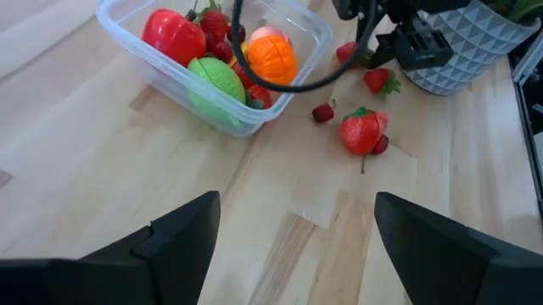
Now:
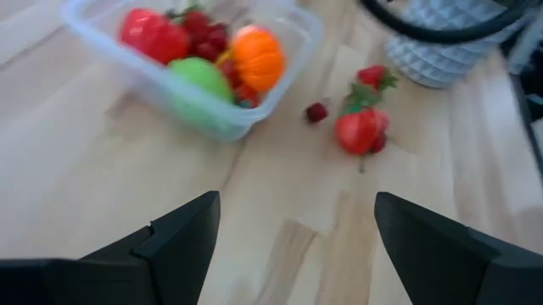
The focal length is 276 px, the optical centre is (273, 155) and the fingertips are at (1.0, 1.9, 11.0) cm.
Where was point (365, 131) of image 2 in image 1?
[368, 134]
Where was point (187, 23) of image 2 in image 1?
[204, 23]
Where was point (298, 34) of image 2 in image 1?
[309, 37]
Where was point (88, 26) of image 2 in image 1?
[117, 26]
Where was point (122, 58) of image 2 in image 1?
[146, 56]
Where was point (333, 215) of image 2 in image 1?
[333, 212]
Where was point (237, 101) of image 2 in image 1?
[250, 100]
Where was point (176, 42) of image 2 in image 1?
[195, 42]
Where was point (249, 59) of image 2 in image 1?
[262, 62]
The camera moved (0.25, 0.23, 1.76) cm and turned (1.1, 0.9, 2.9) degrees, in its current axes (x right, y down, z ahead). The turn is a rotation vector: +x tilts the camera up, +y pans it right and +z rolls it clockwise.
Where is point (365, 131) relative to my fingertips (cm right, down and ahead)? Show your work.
Match in image 1: (368, 134)
Lens distortion: small
Corrected for the turn = (368, 134) rotated by (-1.1, -0.9, -2.9) degrees = (362, 135)
Shift in y = 135 - 131 = 4 px, too small to triangulate
Depth ~ 27.3 cm
Right of the camera = (x - centre x) * depth / focal length = (365 - 273) * 27.3 / 276 = 9.1 cm
Down from the camera = (y - centre y) * depth / focal length = (131 - 155) * 27.3 / 276 = -2.4 cm
Offset = (right, down, depth) - fingertips = (9.1, -2.4, 27.3) - (1.0, 1.9, 11.0) = (8.1, -4.3, 16.3) cm
If I closed now, would that point be between the fingertips? no
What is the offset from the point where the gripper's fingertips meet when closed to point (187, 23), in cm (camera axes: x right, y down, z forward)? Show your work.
Match in image 1: (204, 23)
Lens distortion: small
Corrected for the turn = (204, 23) rotated by (-1.1, -0.9, -2.9) degrees = (194, 33)
Shift in y = 33 - 23 = 10 px
Pixels from centre = 33 - 155 = -122 px
Depth = (focal length * move down - pixels from centre * move ahead) / shift = (276 * 0.23 - (-122) * 1.76) / 10 = (63.48 - (-214.72)) / 10 = 278.2 / 10 = 27.8 cm
Right of the camera ~ -8.8 cm
Down from the camera ~ -13.5 cm
Offset = (right, down, depth) - fingertips = (-8.8, -13.5, 27.8) - (1.0, 1.9, 11.0) = (-9.8, -15.4, 16.8) cm
If I closed now, would that point be between the fingertips? no
